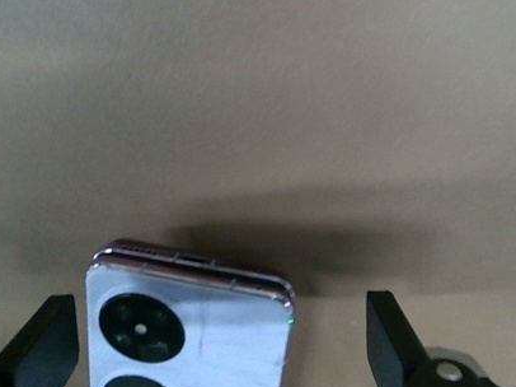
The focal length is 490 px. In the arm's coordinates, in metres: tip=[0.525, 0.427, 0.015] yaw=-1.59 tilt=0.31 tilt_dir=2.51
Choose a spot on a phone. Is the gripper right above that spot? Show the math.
Phone: at (187, 349)
Going straight down, the gripper lands at: (224, 294)
Error right in the picture ≈ -0.014 m
Error up in the picture ≈ -0.025 m
Picture right, in the arm's axes = (cos(yaw), sin(yaw)) = (cos(-1.59), sin(-1.59)) = (-0.019, -1.000)
Picture up, in the arm's axes = (-sin(yaw), cos(yaw)) = (1.000, -0.019)
Move = error right × picture right + error up × picture up = -0.014 × (-0.019, -1.000) + (-0.025) × (1.000, -0.019) = (-0.025, 0.014) m
New position = tip + move = (0.525, 0.427) + (-0.025, 0.014) = (0.500, 0.441) m
Distance to move = √((-0.025)² + 0.014²) = 0.029 m
Lined up (within 0.02 m)? 0.029 ≥ 0.02, so no
